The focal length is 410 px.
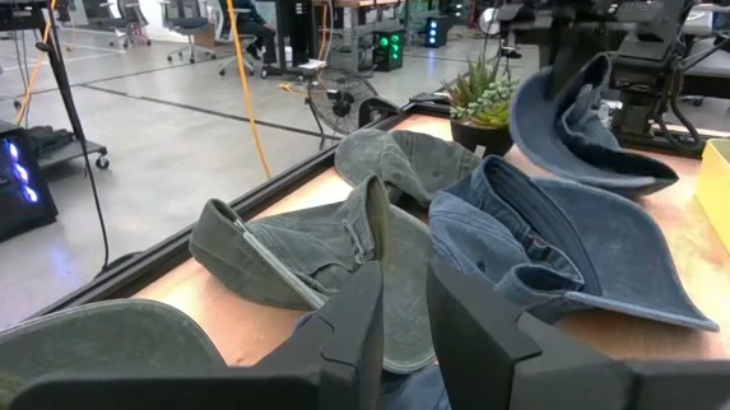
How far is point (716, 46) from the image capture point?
1.004 m

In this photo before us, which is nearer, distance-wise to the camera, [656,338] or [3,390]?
[3,390]

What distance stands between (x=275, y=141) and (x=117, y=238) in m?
1.509

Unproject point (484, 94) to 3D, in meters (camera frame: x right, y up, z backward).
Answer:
(0.169, 0.155, -0.581)

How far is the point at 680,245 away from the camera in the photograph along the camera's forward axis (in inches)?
16.84

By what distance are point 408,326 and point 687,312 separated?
0.219 meters

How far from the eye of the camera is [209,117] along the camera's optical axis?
11.917 ft

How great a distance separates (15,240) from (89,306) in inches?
85.83

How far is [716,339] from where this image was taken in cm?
31.7

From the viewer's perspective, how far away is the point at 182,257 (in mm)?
379

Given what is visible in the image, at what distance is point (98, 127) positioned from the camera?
3.333 metres

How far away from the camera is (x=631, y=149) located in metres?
0.670

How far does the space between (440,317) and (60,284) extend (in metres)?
1.983

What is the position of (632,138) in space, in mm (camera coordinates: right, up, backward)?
(437, 109, -671)

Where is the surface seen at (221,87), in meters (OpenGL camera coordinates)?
(-1.626, 1.331, -4.630)

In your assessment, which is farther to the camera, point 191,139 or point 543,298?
point 191,139

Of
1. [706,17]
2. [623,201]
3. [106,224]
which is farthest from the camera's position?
[106,224]

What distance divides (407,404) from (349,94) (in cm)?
277.1

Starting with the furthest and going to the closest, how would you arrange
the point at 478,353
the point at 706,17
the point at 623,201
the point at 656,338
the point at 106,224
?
the point at 106,224, the point at 706,17, the point at 623,201, the point at 656,338, the point at 478,353

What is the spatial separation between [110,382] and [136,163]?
3105 mm

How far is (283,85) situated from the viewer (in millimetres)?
4696

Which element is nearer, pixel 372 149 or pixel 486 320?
pixel 486 320

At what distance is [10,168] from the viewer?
1.857 m
